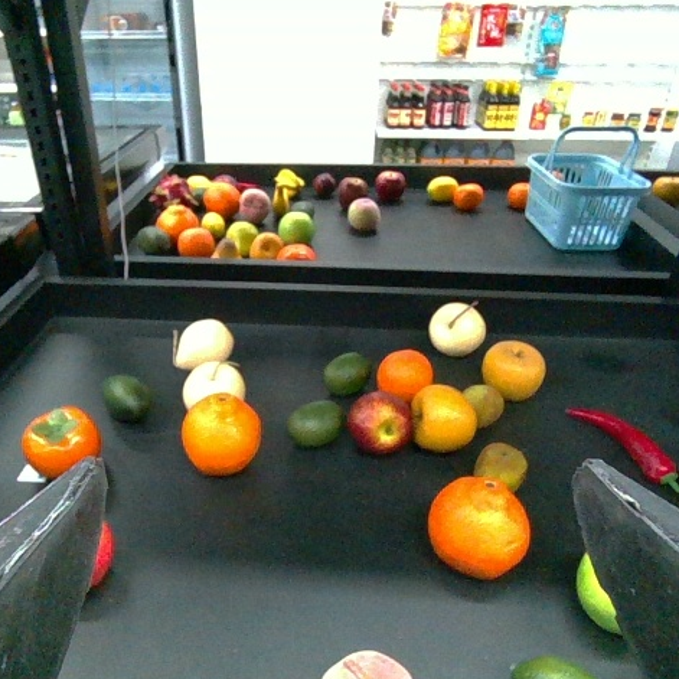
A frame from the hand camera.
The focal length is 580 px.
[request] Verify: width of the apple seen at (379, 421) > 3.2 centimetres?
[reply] yep
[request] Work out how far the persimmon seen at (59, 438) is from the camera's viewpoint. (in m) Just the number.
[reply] 0.678
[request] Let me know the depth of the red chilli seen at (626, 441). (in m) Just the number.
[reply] 0.733
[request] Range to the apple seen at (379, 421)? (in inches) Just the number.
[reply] 28.0
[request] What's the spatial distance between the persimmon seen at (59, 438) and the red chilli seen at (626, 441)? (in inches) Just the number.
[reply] 27.9
